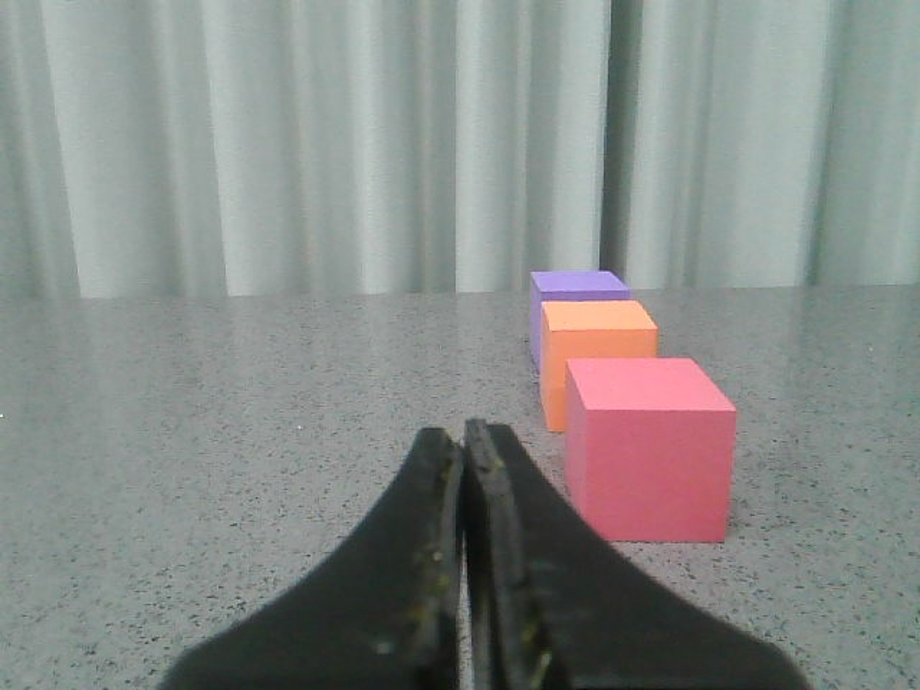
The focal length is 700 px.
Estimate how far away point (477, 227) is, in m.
0.696
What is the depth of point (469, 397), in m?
0.449
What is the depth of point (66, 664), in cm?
23.4
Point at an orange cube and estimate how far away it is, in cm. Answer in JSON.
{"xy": [580, 329], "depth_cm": 38.2}
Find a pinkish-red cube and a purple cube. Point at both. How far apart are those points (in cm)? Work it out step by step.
Pinkish-red cube: pixel (650, 439), depth: about 28.4 cm
Purple cube: pixel (551, 286), depth: about 48.5 cm
Offset across the image: about 7.0 cm
Depth offset = 48.5 - 28.4 = 20.1 cm
Total distance = sqrt(offset across the image^2 + depth offset^2) = sqrt(7.0^2 + 20.1^2) = 21.3 cm
